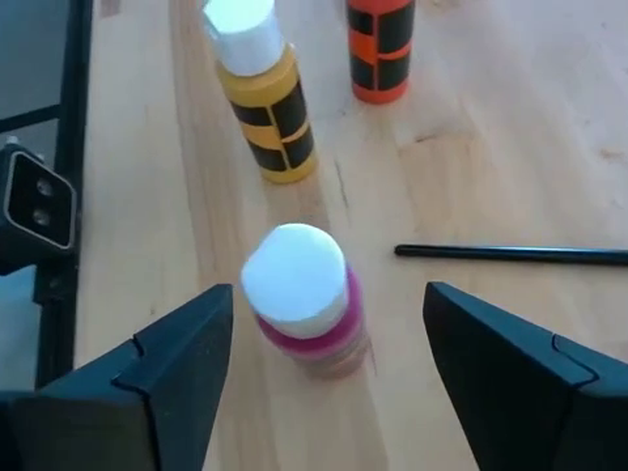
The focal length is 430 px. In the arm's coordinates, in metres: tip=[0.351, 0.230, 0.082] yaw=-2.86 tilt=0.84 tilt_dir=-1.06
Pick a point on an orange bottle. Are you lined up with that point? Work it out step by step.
Orange bottle: at (386, 69)
Going straight down, the gripper lands at: (339, 304)
Gap right in the picture ≈ 0.020 m
Gap up in the picture ≈ 0.142 m
Picture right, in the arm's axes = (cos(yaw), sin(yaw)) = (cos(-2.86), sin(-2.86)) = (-0.961, -0.278)
Picture up, in the arm's axes = (-sin(yaw), cos(yaw)) = (0.278, -0.961)
Move = gap right * picture right + gap up * picture up = 0.020 * (-0.961, -0.278) + 0.142 * (0.278, -0.961) = (0.020, -0.142) m
New position = tip + move = (0.351, 0.230) + (0.020, -0.142) = (0.371, 0.088) m
Distance to move = sqrt(0.020^2 + (-0.142)^2) = 0.143 m
Lined up (within 0.02 m)? 0.143 >= 0.02, so no
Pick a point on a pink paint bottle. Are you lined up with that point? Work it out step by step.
Pink paint bottle: at (296, 275)
Going straight down, the gripper lands at: (339, 304)
Gap right in the picture ≈ -0.010 m
Gap up in the picture ≈ 0.006 m
Picture right, in the arm's axes = (cos(yaw), sin(yaw)) = (cos(-2.86), sin(-2.86)) = (-0.961, -0.278)
Picture up, in the arm's axes = (-sin(yaw), cos(yaw)) = (0.278, -0.961)
Move = gap right * picture right + gap up * picture up = -0.010 * (-0.961, -0.278) + 0.006 * (0.278, -0.961) = (0.011, -0.003) m
New position = tip + move = (0.351, 0.230) + (0.011, -0.003) = (0.362, 0.227) m
Distance to move = sqrt(0.011^2 + (-0.003)^2) = 0.011 m
Lined up (within 0.02 m)? 0.011 < 0.02, so yes
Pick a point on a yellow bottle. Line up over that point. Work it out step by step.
Yellow bottle: at (255, 64)
Going straight down, the gripper lands at: (339, 304)
Gap right in the picture ≈ -0.029 m
Gap up in the picture ≈ 0.096 m
Picture right, in the arm's axes = (cos(yaw), sin(yaw)) = (cos(-2.86), sin(-2.86)) = (-0.961, -0.278)
Picture up, in the arm's axes = (-sin(yaw), cos(yaw)) = (0.278, -0.961)
Move = gap right * picture right + gap up * picture up = -0.029 * (-0.961, -0.278) + 0.096 * (0.278, -0.961) = (0.055, -0.084) m
New position = tip + move = (0.351, 0.230) + (0.055, -0.084) = (0.406, 0.146) m
Distance to move = sqrt(0.055^2 + (-0.084)^2) = 0.100 m
Lined up before moving (within 0.02 m)? 0.100 >= 0.02, so no
